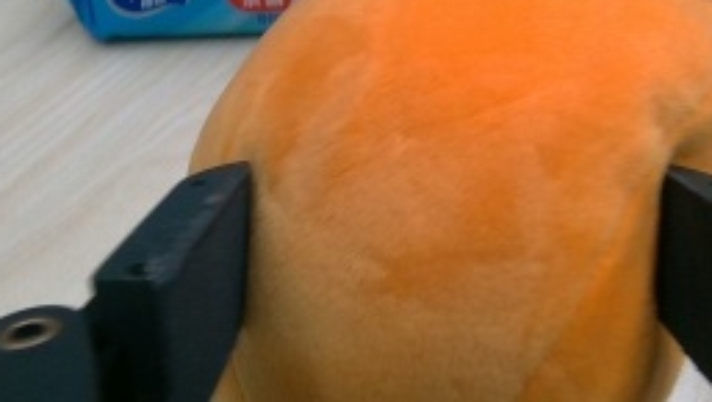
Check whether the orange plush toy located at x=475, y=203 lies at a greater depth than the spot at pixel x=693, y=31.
No.
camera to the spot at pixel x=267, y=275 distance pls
8.8cm or so.
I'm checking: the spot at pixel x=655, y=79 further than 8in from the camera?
No.
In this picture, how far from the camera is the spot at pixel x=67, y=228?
20.5cm, roughly.
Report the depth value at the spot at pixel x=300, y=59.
9.3cm, roughly.
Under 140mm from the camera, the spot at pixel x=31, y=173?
No.
